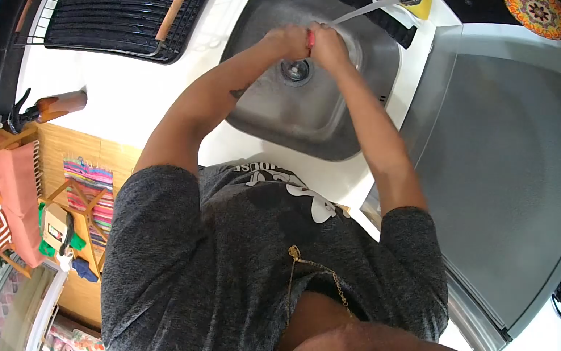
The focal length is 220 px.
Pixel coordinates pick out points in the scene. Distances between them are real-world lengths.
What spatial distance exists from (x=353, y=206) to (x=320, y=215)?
334 mm

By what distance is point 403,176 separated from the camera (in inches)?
11.88

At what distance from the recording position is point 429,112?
1.595ft

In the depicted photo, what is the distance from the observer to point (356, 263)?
212mm

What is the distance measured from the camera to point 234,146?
0.449 metres

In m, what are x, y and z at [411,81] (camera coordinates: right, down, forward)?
(0.332, -0.244, 0.460)

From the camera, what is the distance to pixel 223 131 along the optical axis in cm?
43.3

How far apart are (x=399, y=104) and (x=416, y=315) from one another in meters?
0.476

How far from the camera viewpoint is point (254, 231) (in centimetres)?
20.6

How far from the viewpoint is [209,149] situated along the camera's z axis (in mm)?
438

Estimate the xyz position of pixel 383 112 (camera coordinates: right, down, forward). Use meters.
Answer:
(0.175, -0.110, 0.343)

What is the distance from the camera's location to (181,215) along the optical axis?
0.178 m

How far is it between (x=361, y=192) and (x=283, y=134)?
0.878 ft

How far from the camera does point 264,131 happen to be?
61.1 centimetres

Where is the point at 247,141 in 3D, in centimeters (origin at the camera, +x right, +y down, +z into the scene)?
(-6.7, -6.9, 44.9)
